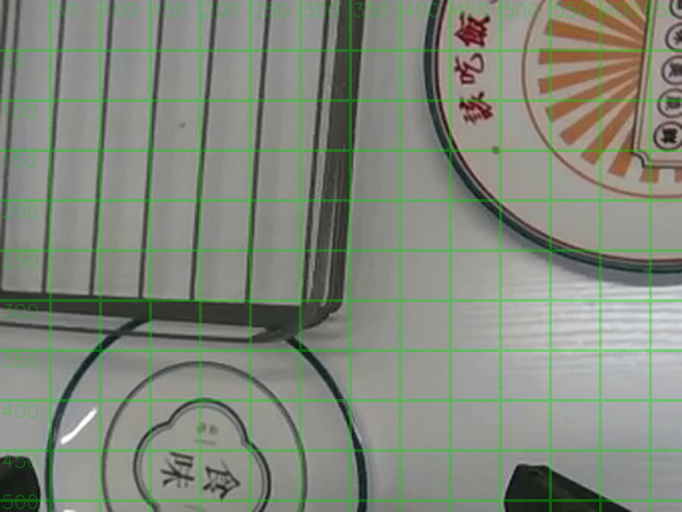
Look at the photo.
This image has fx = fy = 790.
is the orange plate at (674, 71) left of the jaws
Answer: Nope.
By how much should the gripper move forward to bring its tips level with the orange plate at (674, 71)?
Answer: Roughly 23.3 cm.
